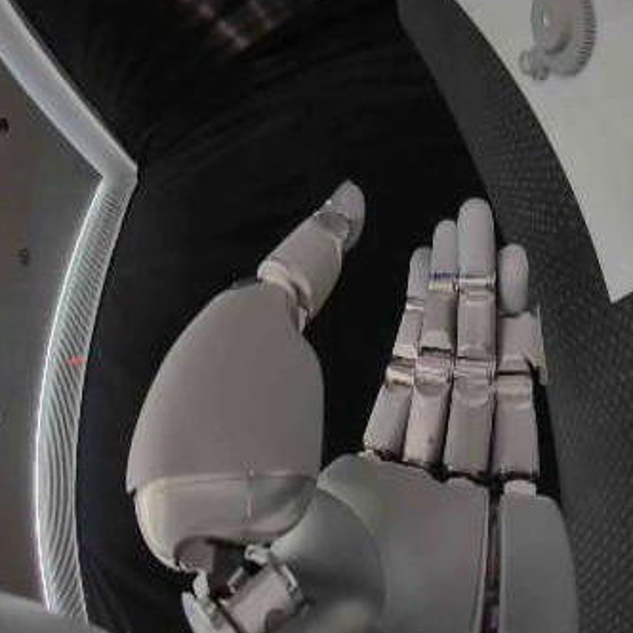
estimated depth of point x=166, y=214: 50 inches
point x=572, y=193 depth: 5 inches
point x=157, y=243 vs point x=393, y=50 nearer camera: Point x=393, y=50
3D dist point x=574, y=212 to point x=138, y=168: 94 inches
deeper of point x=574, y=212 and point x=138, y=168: Point x=138, y=168
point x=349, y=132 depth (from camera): 37 inches
